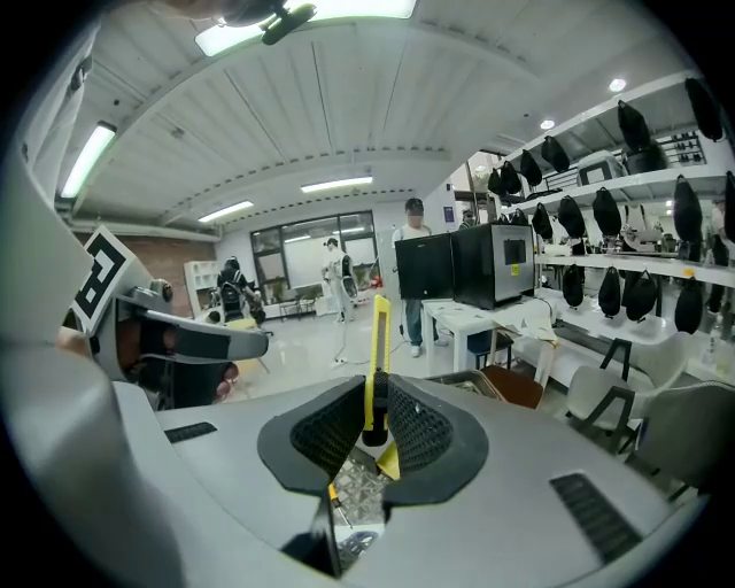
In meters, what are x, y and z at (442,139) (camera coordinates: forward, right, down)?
(2.014, 1.013, -2.284)

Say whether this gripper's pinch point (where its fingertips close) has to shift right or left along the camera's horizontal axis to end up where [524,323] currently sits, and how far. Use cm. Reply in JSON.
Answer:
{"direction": "right", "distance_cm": 77.5}

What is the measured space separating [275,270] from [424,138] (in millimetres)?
4348

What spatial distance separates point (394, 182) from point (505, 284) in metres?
3.557

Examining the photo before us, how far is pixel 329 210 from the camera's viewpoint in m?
4.006

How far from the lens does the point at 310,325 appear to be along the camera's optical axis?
340.0 cm

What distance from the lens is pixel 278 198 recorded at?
3.221m

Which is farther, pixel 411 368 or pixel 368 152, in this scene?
pixel 368 152

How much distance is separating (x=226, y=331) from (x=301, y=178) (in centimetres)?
350.5

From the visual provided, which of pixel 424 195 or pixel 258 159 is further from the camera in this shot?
pixel 424 195

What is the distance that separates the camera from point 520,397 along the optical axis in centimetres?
62.0

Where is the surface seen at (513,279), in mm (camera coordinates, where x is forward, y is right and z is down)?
(818, 774, -66)

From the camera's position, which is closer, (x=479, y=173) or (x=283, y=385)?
(x=283, y=385)

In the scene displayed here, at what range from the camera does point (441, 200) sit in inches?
163.25

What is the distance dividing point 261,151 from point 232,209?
134.9 cm

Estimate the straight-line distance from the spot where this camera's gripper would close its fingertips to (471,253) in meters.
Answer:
1.012

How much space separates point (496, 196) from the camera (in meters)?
1.205

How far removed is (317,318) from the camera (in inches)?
149.05

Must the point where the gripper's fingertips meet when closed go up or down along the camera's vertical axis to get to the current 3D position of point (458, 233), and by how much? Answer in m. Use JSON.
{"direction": "up", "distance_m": 0.409}

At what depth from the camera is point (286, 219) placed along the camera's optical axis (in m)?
3.938

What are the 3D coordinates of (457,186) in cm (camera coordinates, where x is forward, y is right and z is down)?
(443.7, 245.6, -312.7)

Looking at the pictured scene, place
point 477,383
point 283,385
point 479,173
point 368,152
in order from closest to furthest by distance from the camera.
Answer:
point 477,383 < point 283,385 < point 368,152 < point 479,173

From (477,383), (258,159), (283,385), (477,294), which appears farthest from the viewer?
(258,159)

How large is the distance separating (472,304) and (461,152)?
2.690 m

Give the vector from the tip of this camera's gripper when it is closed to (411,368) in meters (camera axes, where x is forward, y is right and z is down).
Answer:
(1.570, 0.381, 0.734)

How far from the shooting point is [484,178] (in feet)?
14.380

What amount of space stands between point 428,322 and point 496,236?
2.523 ft
